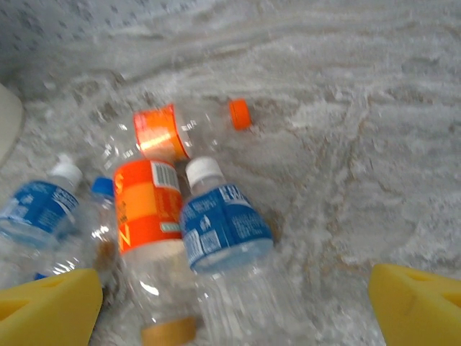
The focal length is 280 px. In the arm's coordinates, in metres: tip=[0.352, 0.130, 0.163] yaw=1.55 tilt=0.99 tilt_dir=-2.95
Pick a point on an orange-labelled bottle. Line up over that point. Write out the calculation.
Orange-labelled bottle: at (148, 209)
Going straight down, the gripper lands at: (293, 308)
Offset right in the picture ≈ -0.099 m
Offset up in the picture ≈ 0.071 m
Picture right, in the arm's axes = (cos(yaw), sin(yaw)) = (cos(1.55), sin(1.55)) = (0.021, 1.000)
Picture up, in the arm's axes = (-sin(yaw), cos(yaw)) = (-1.000, 0.021)
Move = offset right × picture right + offset up × picture up = -0.099 × (0.021, 1.000) + 0.071 × (-1.000, 0.021) = (-0.073, -0.098) m
New position = tip + move = (0.352, 0.130) + (-0.073, -0.098) = (0.279, 0.032) m
Length of the move = √((-0.073)² + (-0.098)²) = 0.122 m
Lined up before moving (within 0.02 m)? 0.122 ≥ 0.02, so no
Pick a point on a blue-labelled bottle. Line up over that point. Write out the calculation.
Blue-labelled bottle: at (223, 231)
Going straight down, the gripper lands at: (293, 308)
Offset right in the picture ≈ -0.034 m
Offset up in the picture ≈ 0.045 m
Picture right, in the arm's axes = (cos(yaw), sin(yaw)) = (cos(1.55), sin(1.55)) = (0.021, 1.000)
Picture up, in the arm's axes = (-sin(yaw), cos(yaw)) = (-1.000, 0.021)
Move = offset right × picture right + offset up × picture up = -0.034 × (0.021, 1.000) + 0.045 × (-1.000, 0.021) = (-0.046, -0.033) m
New position = tip + move = (0.352, 0.130) + (-0.046, -0.033) = (0.306, 0.097) m
Length of the move = √((-0.046)² + (-0.033)²) = 0.057 m
Lined up before moving (within 0.02 m)? 0.057 ≥ 0.02, so no
